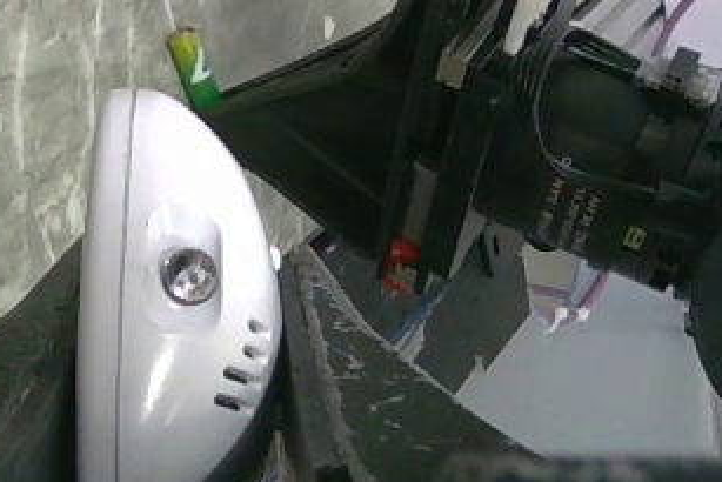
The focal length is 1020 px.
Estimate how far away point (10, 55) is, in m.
0.288
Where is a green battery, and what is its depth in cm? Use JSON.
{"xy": [186, 43], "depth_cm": 33.9}
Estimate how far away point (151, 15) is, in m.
0.336
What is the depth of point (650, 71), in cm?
26.5
